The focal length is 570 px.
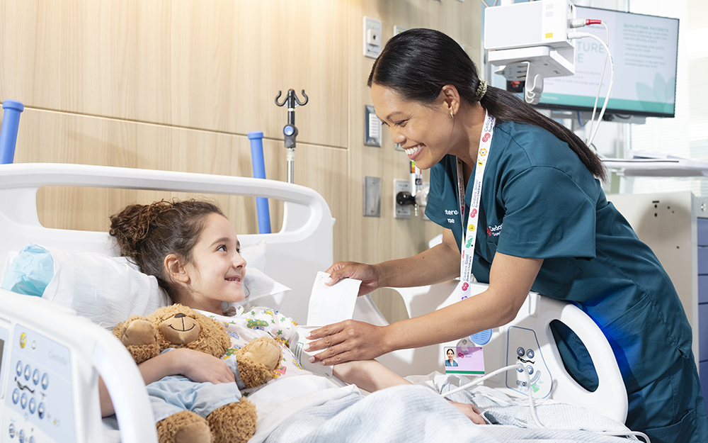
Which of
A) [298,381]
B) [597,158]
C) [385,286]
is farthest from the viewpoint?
[385,286]

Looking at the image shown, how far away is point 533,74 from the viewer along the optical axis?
6.28 feet

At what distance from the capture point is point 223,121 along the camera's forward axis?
190cm

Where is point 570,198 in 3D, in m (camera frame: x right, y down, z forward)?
(0.44, -0.05, 1.16)

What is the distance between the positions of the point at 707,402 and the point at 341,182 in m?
1.59

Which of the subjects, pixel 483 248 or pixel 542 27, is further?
pixel 542 27

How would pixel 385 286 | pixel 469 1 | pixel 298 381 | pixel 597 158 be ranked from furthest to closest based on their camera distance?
pixel 469 1, pixel 385 286, pixel 597 158, pixel 298 381

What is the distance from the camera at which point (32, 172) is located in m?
1.19

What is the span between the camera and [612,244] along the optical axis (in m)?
1.28

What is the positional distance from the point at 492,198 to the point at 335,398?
1.94 ft

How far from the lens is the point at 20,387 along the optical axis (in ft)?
2.31

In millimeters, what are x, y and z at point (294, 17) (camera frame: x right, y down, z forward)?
(-216, -744, 2088)

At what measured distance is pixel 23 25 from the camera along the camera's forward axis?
1530mm

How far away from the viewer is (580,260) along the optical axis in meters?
1.24

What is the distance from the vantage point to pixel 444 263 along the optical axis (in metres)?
1.60

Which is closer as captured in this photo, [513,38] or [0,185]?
[0,185]

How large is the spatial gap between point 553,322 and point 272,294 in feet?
2.23

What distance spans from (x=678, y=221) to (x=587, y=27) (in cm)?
100

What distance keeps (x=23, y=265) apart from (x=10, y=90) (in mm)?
668

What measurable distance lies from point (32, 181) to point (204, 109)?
73 cm

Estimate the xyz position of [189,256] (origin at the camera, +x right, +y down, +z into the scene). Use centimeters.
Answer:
(-37, 8, 130)

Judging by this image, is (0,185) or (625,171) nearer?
(0,185)

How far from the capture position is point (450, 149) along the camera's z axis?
4.47ft
